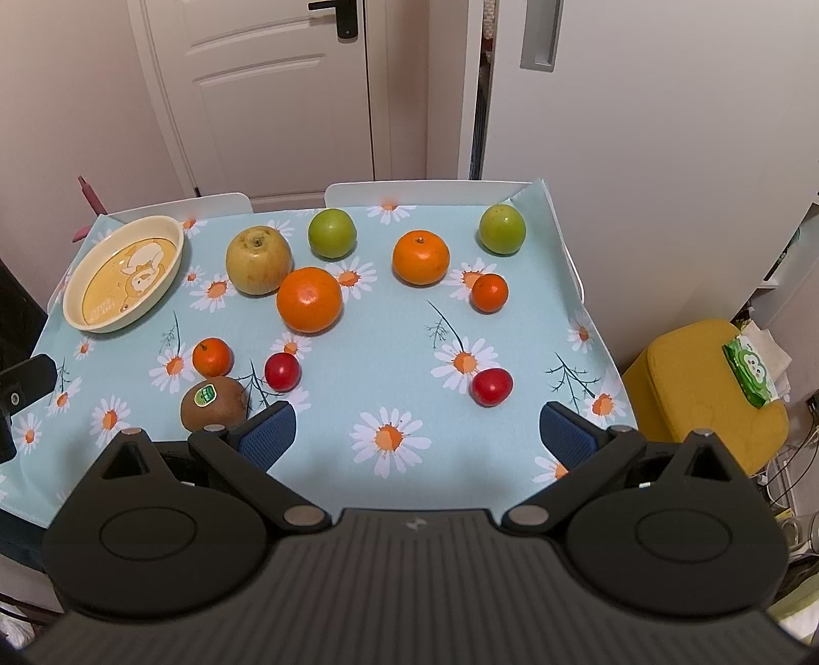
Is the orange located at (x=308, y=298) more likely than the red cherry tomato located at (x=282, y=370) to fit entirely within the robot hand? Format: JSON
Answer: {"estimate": "no"}
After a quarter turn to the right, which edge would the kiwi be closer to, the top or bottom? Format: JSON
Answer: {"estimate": "top"}
